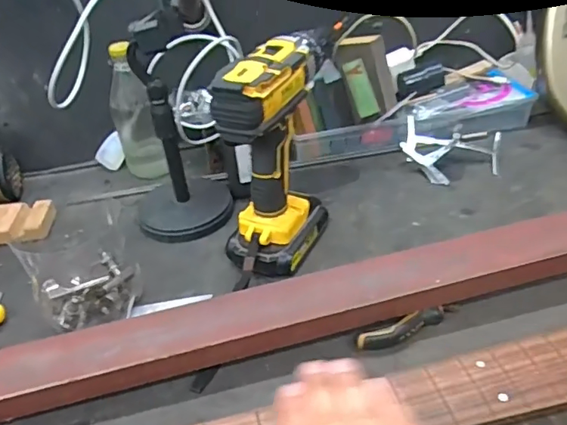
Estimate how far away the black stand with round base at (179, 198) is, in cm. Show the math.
Opposite edges: (170, 4), (187, 240)
Physical size ≈ 24.9 cm
Apparent size = √((187 − 170)² + (240 − 4)²) = 237 px
Focal length ≈ 520 px
Depth = focal length × physical size ÷ apparent size = 520 × 24.9 ÷ 237 = 54.6 cm
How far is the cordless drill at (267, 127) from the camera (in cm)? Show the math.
Opposite edges: (270, 38), (288, 277)
Physical size ≈ 23.7 cm
Apparent size = √((288 − 270)² + (277 − 38)²) = 240 px
Depth = focal length × physical size ÷ apparent size = 520 × 23.7 ÷ 240 = 51.4 cm
